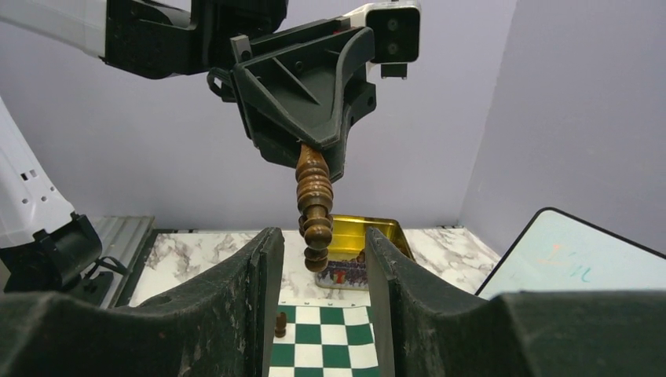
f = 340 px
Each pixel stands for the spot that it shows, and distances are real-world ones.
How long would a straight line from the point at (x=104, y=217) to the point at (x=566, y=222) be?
842 mm
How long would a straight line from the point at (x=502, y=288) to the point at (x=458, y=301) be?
528 mm
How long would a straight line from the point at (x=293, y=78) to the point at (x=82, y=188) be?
667 mm
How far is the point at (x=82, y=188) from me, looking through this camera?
663 mm
